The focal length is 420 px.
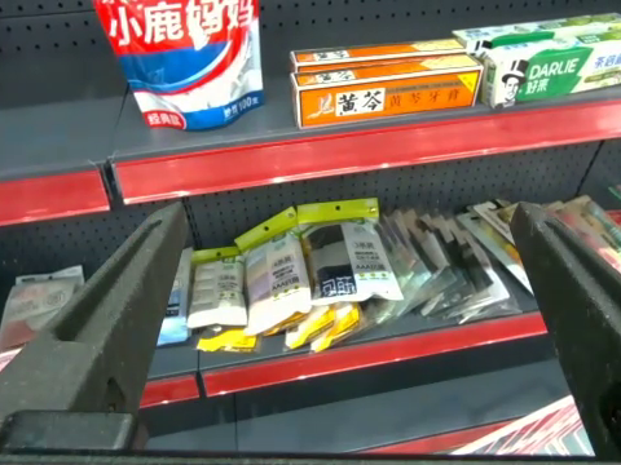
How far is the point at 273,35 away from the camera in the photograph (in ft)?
2.09

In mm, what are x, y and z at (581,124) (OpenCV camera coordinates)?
(294, -118, 469)

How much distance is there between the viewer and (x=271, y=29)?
635 millimetres

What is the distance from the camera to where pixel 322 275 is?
718mm

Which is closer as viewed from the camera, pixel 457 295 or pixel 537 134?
pixel 537 134

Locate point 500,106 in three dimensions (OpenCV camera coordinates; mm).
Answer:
(195, -131, 447)

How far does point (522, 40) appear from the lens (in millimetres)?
468

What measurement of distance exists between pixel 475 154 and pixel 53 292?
0.74 meters

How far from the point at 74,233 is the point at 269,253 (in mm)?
377

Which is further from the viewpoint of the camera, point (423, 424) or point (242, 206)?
point (423, 424)

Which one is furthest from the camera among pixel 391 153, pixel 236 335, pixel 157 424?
pixel 157 424

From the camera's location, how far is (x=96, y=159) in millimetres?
410

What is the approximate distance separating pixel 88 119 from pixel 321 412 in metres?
0.84

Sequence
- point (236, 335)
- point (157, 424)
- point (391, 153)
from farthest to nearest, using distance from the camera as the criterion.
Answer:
point (157, 424), point (236, 335), point (391, 153)

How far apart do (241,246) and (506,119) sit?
1.784 ft

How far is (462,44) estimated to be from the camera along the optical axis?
47.5cm

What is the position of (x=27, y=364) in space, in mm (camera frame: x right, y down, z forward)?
(-48, 22, 73)

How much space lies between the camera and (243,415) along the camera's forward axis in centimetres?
101.6

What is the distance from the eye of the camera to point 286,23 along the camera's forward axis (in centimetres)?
63.6

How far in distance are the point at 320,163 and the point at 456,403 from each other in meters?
0.86

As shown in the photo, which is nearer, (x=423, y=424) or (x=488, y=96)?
(x=488, y=96)

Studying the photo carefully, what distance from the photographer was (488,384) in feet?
3.55

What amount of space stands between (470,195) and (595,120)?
0.49 m
